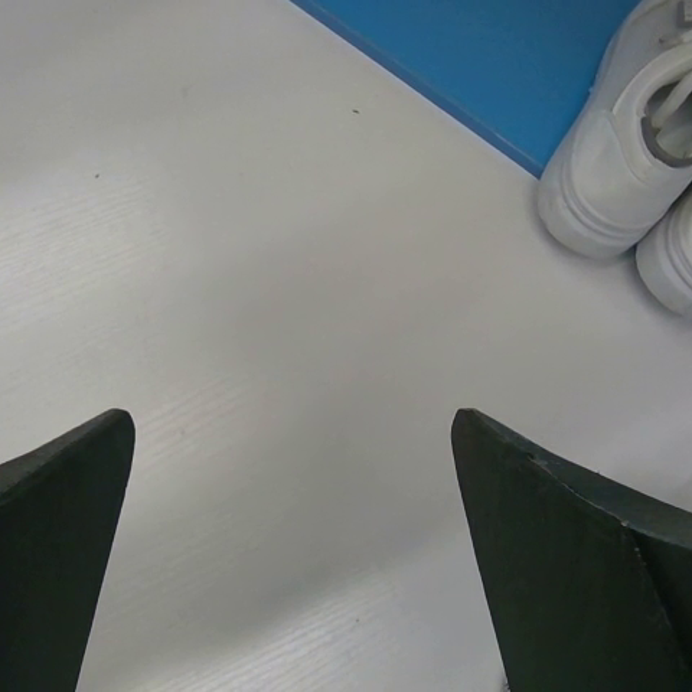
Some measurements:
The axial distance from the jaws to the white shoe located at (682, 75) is 9.2 inches.
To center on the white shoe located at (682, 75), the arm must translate right.
